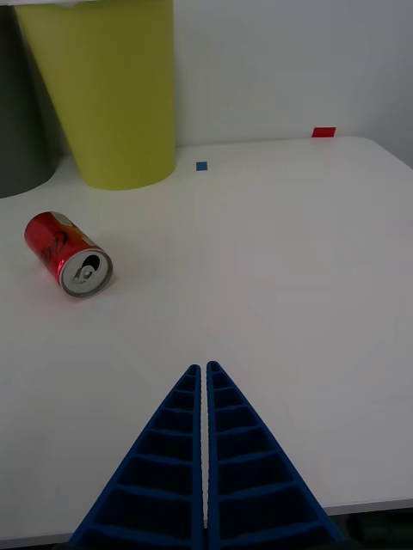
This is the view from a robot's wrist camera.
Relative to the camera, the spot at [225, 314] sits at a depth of 30.7 centimeters.
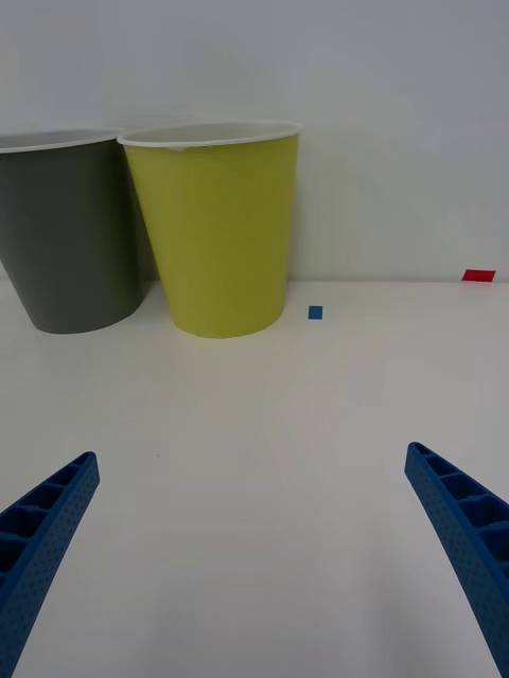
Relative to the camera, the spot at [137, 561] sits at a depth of 28.4 centimeters.
